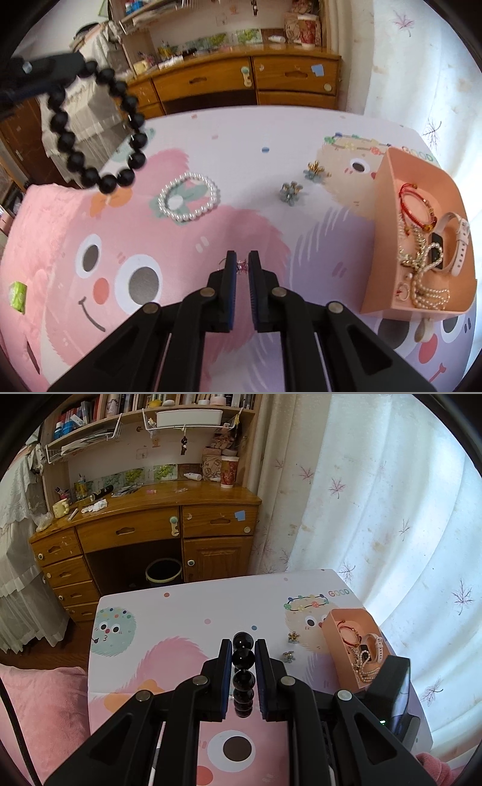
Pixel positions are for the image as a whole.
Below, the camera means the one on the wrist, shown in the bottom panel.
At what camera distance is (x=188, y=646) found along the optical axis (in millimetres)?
310

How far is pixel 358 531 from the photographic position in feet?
1.358

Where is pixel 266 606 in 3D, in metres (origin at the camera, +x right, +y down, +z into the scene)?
(0.057, 0.016, 0.400)

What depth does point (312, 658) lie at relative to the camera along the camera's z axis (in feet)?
1.057

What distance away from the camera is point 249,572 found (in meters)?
1.014

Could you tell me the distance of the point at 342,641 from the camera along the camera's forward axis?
0.297 m

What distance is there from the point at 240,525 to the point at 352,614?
0.614 m

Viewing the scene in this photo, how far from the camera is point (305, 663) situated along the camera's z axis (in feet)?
1.028

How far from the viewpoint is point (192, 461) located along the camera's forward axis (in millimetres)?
908

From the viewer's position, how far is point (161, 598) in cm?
37.6

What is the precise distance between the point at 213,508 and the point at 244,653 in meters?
0.719

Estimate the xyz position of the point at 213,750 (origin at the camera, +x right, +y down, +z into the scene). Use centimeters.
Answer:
(-3.7, 21.6, 19.6)

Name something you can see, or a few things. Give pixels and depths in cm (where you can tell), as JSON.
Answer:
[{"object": "curtain", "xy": [376, 499], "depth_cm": 31.0}, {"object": "black bead bracelet", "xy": [243, 659]}, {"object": "wooden desk", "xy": [150, 521], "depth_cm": 64.7}]

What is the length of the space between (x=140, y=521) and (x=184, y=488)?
0.288 m

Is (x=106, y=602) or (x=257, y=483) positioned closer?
(x=106, y=602)

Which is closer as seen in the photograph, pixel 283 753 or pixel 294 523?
pixel 283 753

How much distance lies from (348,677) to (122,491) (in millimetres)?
1131

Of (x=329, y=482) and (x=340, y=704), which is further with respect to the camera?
(x=329, y=482)
